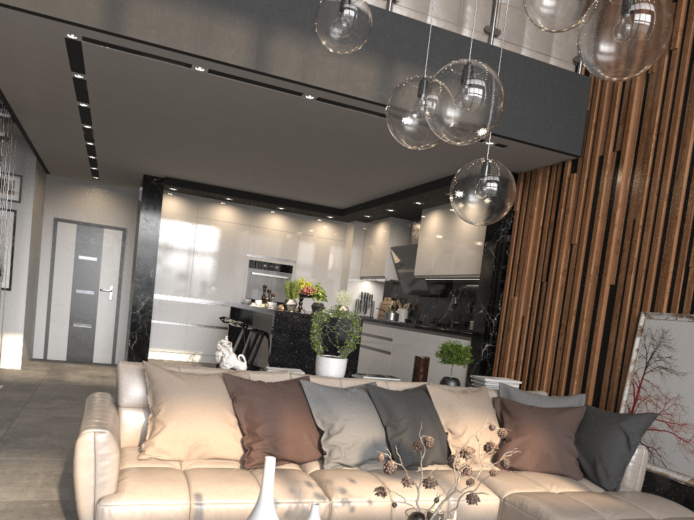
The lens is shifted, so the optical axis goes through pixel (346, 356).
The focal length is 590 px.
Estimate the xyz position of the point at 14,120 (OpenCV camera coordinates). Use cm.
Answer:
(-315, -224, 562)

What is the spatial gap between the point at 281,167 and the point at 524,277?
283 cm

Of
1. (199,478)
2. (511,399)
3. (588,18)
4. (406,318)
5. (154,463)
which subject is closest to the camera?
(588,18)

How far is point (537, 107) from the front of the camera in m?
4.47

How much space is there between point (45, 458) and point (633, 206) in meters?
4.41

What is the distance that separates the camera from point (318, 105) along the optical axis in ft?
13.8

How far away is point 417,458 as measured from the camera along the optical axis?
338 cm

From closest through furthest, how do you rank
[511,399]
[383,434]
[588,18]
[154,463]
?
[588,18] → [154,463] → [383,434] → [511,399]

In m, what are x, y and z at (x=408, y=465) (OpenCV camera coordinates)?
(0.35, 0.62, 3.34)

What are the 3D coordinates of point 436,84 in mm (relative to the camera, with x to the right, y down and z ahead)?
(260, -789, 1719)

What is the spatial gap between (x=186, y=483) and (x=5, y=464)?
1856mm

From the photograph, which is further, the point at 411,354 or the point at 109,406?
the point at 411,354

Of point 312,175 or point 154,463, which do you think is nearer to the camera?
point 154,463

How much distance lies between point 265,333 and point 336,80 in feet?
8.73

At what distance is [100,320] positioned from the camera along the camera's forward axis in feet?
29.1

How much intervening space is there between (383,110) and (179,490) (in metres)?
2.95

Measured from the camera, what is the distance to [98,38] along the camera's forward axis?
11.4 feet

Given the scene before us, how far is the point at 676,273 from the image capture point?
3792 millimetres

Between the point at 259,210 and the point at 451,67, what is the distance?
7.09 m

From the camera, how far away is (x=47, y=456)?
4.08 metres

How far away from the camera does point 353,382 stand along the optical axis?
3.72 metres

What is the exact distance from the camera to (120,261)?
8885mm

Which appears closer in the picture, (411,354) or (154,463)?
(154,463)
